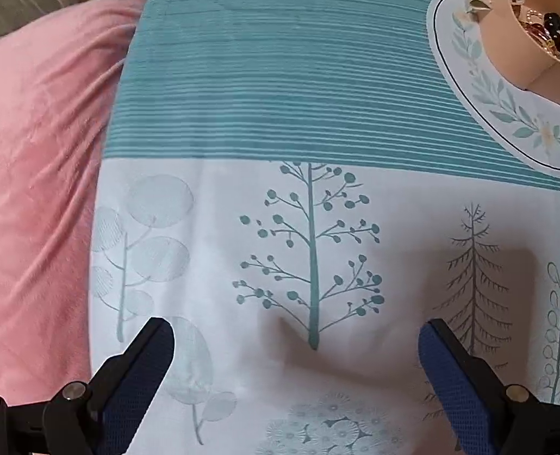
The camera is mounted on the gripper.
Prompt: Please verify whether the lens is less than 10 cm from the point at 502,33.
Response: nope

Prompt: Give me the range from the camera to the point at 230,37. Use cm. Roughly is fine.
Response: 21

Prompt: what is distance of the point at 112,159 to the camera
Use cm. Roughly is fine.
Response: 20

